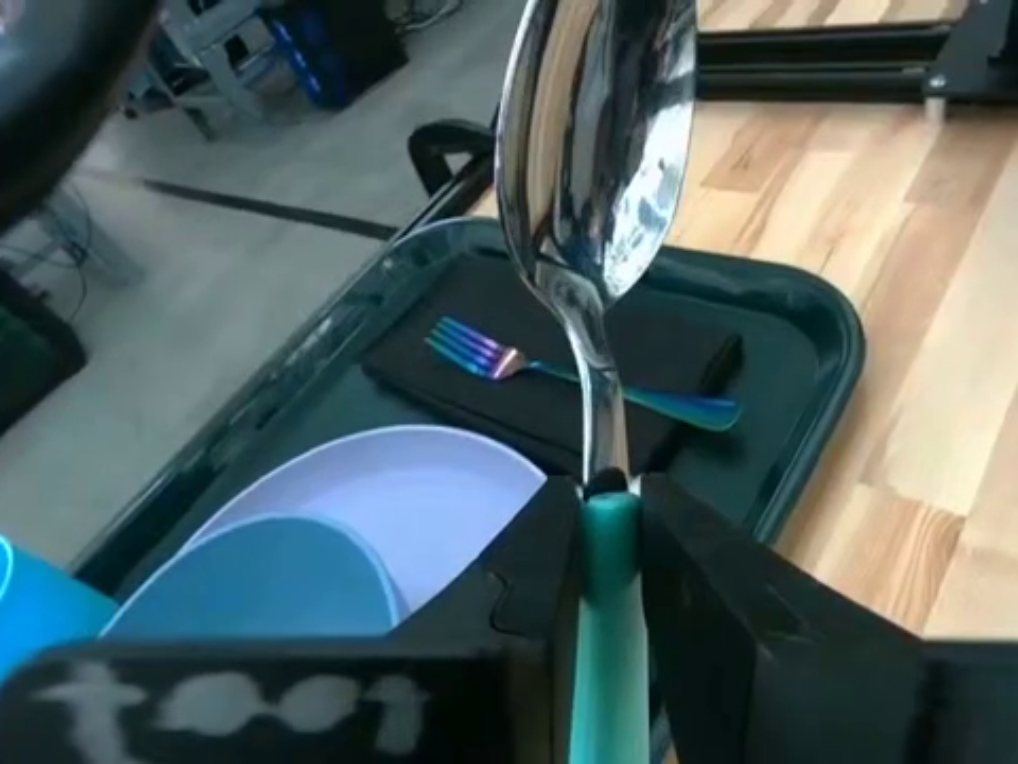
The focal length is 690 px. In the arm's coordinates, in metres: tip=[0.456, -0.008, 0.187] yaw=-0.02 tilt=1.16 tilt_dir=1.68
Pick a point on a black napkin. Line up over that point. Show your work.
Black napkin: at (677, 353)
Spot straight below the gripper: (614, 508)
Error right in the picture ≈ 0.011 m
Error up in the picture ≈ 0.210 m
Picture right, in the arm's axes = (cos(yaw), sin(yaw)) = (cos(-0.02), sin(-0.02)) = (1.000, -0.020)
Picture up, in the arm's axes = (-sin(yaw), cos(yaw)) = (0.020, 1.000)
Move = error right · picture right + error up · picture up = 0.011 · (1.000, -0.020) + 0.210 · (0.020, 1.000) = (0.015, 0.210) m
Goal = tip + move = (0.456, -0.008) + (0.015, 0.210) = (0.471, 0.202) m
Distance to move = √(0.015² + 0.210²) = 0.211 m
Lined up already (within 0.02 m)? 0.211 ≥ 0.02, so no
